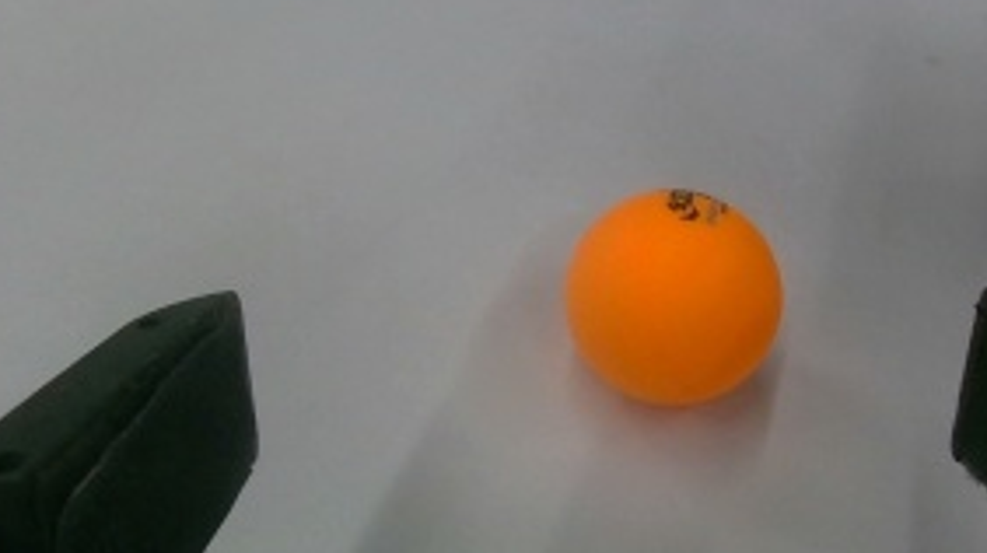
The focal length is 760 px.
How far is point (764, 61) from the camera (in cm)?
24.1
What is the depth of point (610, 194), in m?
0.19
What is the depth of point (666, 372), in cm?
13.1
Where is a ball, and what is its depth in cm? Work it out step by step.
Location: (677, 299)
Opposite edges: (565, 297), (782, 297)
Span in pixels = 782 − 565 = 217 px
True span ≈ 3.8 cm
Depth = focal length × true span ÷ span in pixels = 760 × 3.8 ÷ 217 = 13.3 cm
